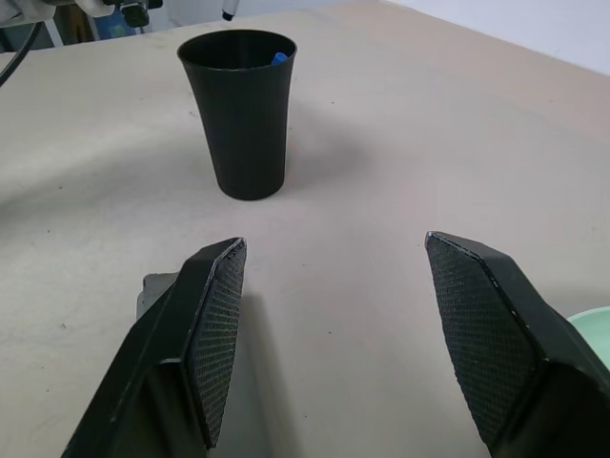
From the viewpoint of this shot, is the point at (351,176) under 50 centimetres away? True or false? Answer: True
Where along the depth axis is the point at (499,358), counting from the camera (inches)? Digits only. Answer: 2.6
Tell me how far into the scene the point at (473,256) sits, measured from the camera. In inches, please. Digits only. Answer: 3.1
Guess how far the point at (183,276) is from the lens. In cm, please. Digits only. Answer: 7.5
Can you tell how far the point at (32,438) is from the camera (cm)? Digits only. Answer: 18.6
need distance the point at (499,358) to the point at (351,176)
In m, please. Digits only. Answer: 0.279
